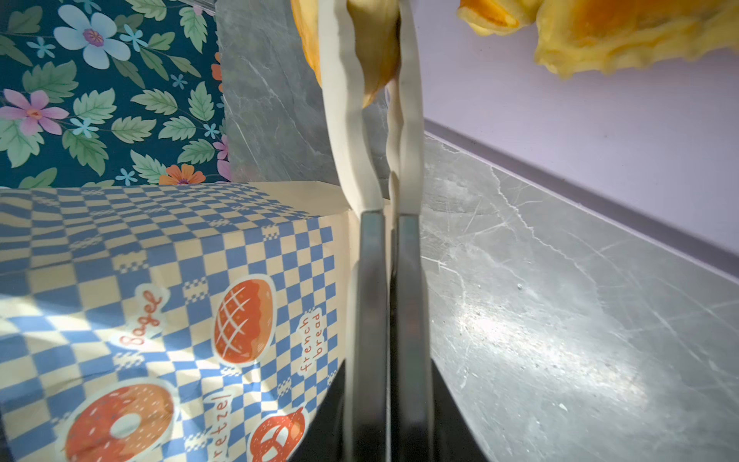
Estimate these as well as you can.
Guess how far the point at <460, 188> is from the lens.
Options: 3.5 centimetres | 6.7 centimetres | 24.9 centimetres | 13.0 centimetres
24.9 centimetres
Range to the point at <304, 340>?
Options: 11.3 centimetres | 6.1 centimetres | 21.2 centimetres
21.2 centimetres
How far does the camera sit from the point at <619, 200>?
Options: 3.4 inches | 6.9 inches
6.9 inches
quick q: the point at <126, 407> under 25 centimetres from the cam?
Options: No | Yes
Yes
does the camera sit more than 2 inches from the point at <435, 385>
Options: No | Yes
Yes
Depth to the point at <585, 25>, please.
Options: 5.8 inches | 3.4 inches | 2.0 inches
5.8 inches
